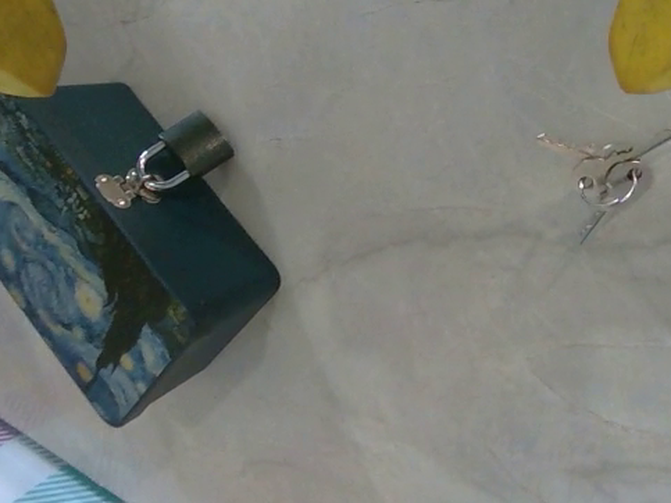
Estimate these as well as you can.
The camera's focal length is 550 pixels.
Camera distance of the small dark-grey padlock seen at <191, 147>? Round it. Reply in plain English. Depth: 30 cm.
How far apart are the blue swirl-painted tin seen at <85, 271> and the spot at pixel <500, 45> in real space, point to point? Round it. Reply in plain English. I'd say 24 cm.
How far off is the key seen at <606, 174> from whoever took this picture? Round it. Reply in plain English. It's 22 cm away.
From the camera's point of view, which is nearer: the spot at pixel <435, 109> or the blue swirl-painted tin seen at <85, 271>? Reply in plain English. It looks like the spot at pixel <435, 109> is nearer.
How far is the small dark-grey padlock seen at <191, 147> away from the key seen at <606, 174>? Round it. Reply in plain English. They're about 20 cm apart.
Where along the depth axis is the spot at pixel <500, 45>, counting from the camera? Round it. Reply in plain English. Roughly 22 cm.
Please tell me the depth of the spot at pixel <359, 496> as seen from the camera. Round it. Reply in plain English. Estimated at 34 cm.
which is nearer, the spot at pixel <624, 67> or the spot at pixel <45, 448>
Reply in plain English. It looks like the spot at pixel <624, 67> is nearer.
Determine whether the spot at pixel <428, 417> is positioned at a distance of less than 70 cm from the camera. Yes
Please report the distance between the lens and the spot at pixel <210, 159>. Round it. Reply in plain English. The camera is 30 cm from the spot at pixel <210, 159>.
